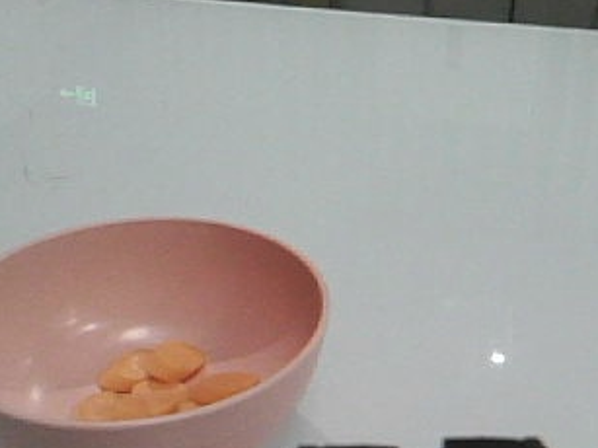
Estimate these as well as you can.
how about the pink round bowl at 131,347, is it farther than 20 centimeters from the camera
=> yes
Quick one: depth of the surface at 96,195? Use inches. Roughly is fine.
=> The camera is 22 inches from the surface at 96,195.
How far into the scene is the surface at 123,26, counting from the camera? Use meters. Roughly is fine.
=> Roughly 0.84 meters from the viewpoint.
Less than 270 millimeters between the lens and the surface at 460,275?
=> no
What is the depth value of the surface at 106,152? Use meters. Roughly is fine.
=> It's roughly 0.61 meters from the lens.
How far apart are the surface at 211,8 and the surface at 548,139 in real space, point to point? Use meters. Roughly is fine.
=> Straight line: 0.39 meters.
